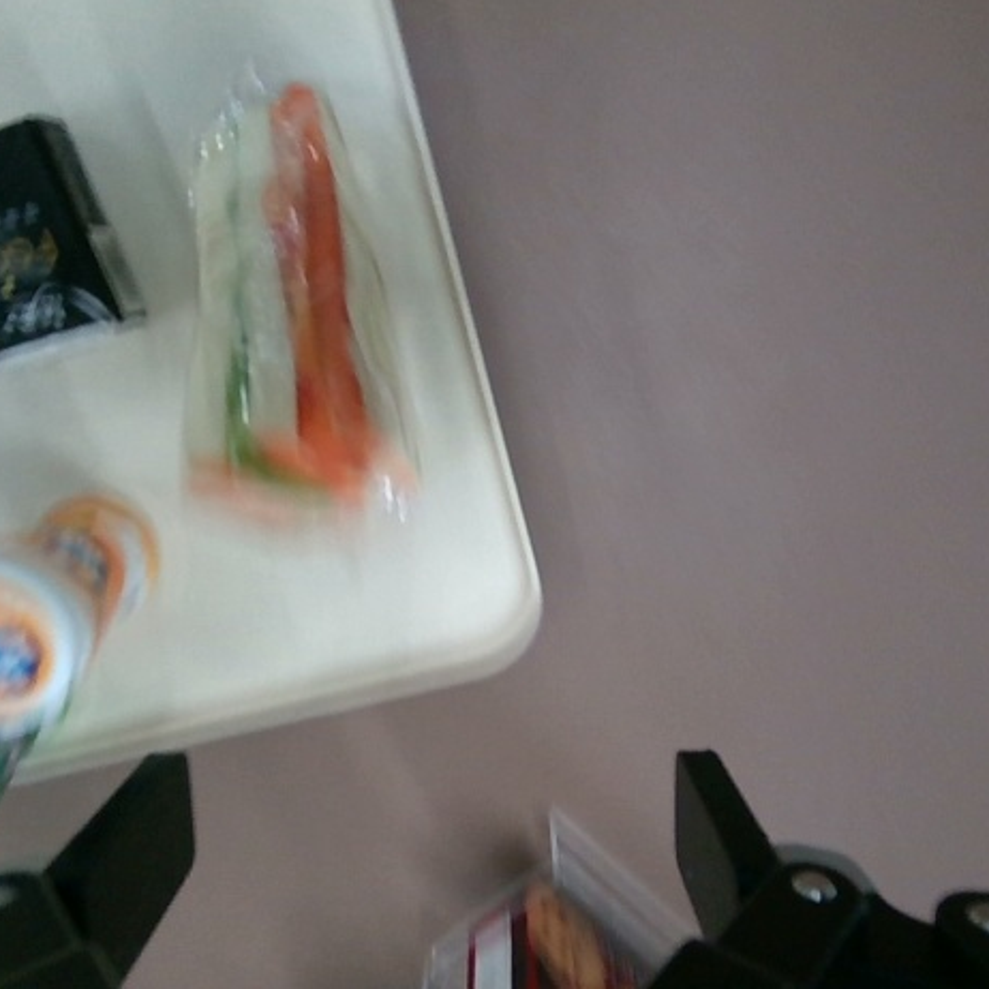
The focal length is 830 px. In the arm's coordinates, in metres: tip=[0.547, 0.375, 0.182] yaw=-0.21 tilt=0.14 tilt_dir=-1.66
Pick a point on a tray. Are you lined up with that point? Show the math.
Tray: at (442, 583)
Spot straight below the gripper: (462, 490)
Gap right in the image ≈ -0.010 m
Gap up in the image ≈ -0.040 m
Image right, in the arm's axes = (cos(yaw), sin(yaw)) = (cos(-0.21), sin(-0.21)) = (0.978, -0.208)
Image up, in the arm's axes = (-sin(yaw), cos(yaw)) = (0.208, 0.978)
Move = gap right × image right + gap up × image up = -0.010 × (0.978, -0.208) + (-0.040) × (0.208, 0.978) = (-0.018, -0.037) m
New position = tip + move = (0.547, 0.375) + (-0.018, -0.037) = (0.529, 0.338) m
Distance to move = √((-0.018)² + (-0.037)²) = 0.041 m
Lined up (within 0.02 m)? 0.041 ≥ 0.02, so no
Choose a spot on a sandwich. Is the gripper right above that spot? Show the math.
Sandwich: at (294, 307)
Spot straight below the gripper: (462, 490)
Gap right in the image ≈ -0.049 m
Gap up in the image ≈ 0.076 m
Image right, in the arm's axes = (cos(yaw), sin(yaw)) = (cos(-0.21), sin(-0.21)) = (0.978, -0.208)
Image up, in the arm's axes = (-sin(yaw), cos(yaw)) = (0.208, 0.978)
Move = gap right × image right + gap up × image up = -0.049 × (0.978, -0.208) + 0.076 × (0.208, 0.978) = (-0.032, 0.085) m
New position = tip + move = (0.547, 0.375) + (-0.032, 0.085) = (0.515, 0.460) m
Distance to move = √((-0.032)² + 0.085²) = 0.091 m
Lined up (within 0.02 m)? 0.091 ≥ 0.02, so no
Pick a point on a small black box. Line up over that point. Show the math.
Small black box: at (13, 240)
Spot straight below the gripper: (462, 490)
Gap right in the image ≈ -0.147 m
Gap up in the image ≈ 0.100 m
Image right, in the arm's axes = (cos(yaw), sin(yaw)) = (cos(-0.21), sin(-0.21)) = (0.978, -0.208)
Image up, in the arm's axes = (-sin(yaw), cos(yaw)) = (0.208, 0.978)
Move = gap right × image right + gap up × image up = -0.147 × (0.978, -0.208) + 0.100 × (0.208, 0.978) = (-0.123, 0.128) m
New position = tip + move = (0.547, 0.375) + (-0.123, 0.128) = (0.424, 0.503) m
Distance to move = √((-0.123)² + 0.128²) = 0.178 m
Lined up to begin with (within 0.02 m)? 0.178 ≥ 0.02, so no
